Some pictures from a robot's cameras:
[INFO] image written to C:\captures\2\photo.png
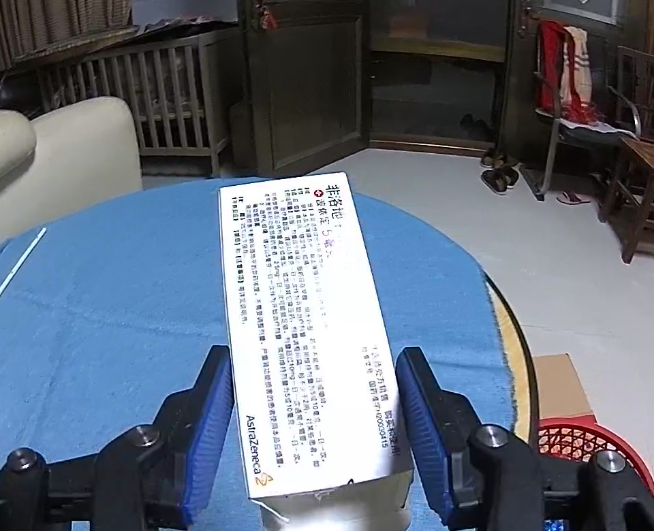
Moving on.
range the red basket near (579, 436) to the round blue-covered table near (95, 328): 61.1 cm
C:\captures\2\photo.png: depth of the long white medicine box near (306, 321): 11.4 cm
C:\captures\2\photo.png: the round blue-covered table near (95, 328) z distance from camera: 47.0 cm
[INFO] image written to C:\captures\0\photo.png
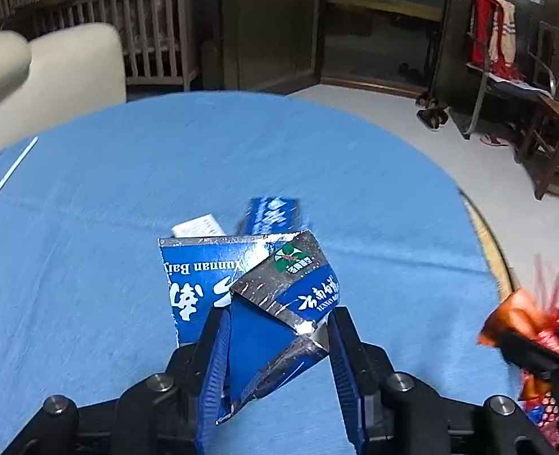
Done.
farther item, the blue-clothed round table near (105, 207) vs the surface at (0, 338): The blue-clothed round table near (105, 207)
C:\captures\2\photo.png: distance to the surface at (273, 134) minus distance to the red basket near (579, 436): 156.9 cm
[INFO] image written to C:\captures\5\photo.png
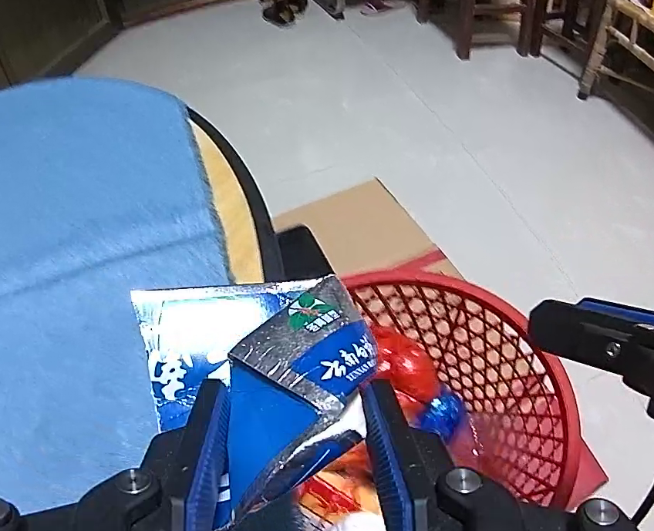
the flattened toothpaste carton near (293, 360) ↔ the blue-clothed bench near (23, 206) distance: 37.6 cm
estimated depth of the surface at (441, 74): 158.4 cm
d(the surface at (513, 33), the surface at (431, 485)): 217.9 cm
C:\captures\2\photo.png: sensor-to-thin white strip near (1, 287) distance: 52.2 cm
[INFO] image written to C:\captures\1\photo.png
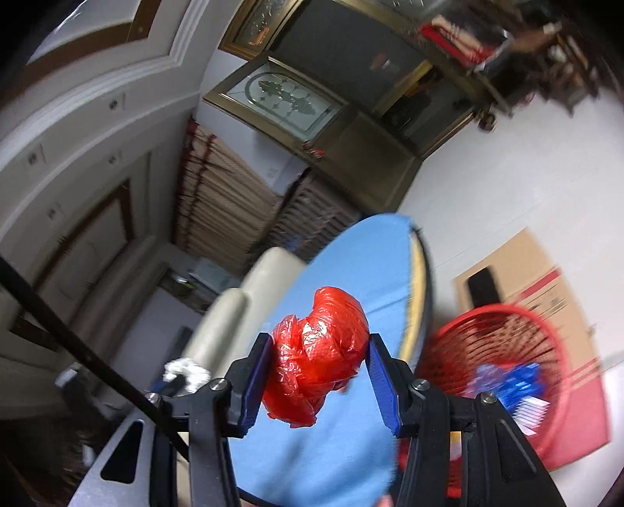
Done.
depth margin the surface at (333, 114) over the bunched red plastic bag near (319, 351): 174.1 cm
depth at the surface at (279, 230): 258.7 cm
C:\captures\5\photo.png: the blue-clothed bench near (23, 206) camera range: 36.4 cm
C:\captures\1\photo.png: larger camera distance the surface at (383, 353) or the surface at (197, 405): The surface at (383, 353)
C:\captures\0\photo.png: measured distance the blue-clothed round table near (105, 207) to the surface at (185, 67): 170.9 cm
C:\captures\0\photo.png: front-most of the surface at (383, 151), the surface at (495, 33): The surface at (383, 151)
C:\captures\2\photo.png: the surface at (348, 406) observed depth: 10.4 cm
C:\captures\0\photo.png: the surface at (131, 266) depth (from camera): 35.1 cm
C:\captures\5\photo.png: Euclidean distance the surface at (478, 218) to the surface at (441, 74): 73.0 cm
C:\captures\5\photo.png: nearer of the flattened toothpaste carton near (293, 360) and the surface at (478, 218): The flattened toothpaste carton near (293, 360)
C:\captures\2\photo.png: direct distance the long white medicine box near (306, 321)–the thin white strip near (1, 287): 66.0 cm
